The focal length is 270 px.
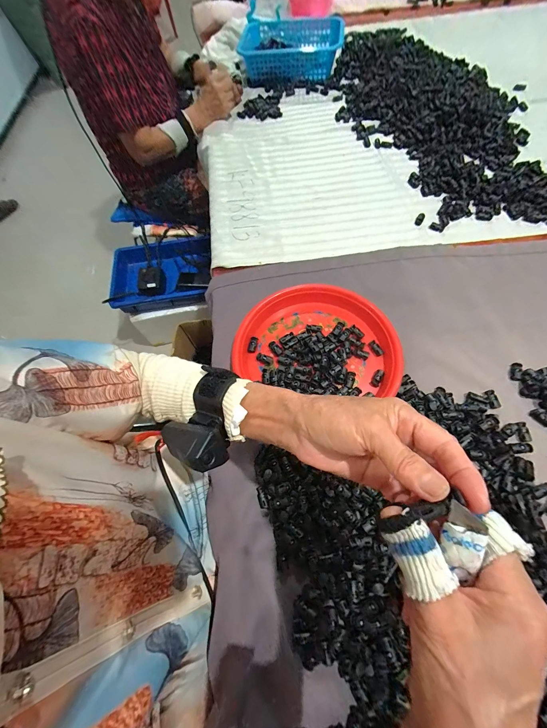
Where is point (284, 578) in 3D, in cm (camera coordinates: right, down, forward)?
(1.3, 26.2, 33.3)

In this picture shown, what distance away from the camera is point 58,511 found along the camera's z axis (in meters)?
0.182

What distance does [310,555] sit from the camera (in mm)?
338

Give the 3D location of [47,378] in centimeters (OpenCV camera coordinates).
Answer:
(-17.3, 1.1, 20.9)

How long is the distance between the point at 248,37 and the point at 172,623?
4.701 ft

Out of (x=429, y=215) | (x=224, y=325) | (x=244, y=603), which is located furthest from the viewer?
(x=429, y=215)

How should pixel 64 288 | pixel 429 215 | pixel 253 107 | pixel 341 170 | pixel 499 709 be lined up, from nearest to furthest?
1. pixel 499 709
2. pixel 429 215
3. pixel 341 170
4. pixel 253 107
5. pixel 64 288

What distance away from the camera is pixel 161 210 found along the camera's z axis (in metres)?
0.903

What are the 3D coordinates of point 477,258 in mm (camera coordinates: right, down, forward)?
(386, -200, 515)

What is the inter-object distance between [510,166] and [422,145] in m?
0.194

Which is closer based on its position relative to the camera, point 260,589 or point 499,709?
point 499,709

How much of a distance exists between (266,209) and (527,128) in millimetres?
686

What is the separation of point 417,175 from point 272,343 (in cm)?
53.5

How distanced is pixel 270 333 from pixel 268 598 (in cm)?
35.7

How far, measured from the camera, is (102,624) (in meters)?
0.204

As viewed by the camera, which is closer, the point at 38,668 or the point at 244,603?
the point at 38,668

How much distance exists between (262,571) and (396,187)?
29.81 inches

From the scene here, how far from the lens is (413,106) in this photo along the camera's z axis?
690mm

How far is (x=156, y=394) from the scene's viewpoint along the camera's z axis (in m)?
0.286

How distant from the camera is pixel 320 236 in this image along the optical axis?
0.569 m

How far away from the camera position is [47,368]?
21.4cm

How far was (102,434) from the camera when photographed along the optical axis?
0.253 meters

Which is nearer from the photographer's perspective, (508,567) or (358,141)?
(508,567)
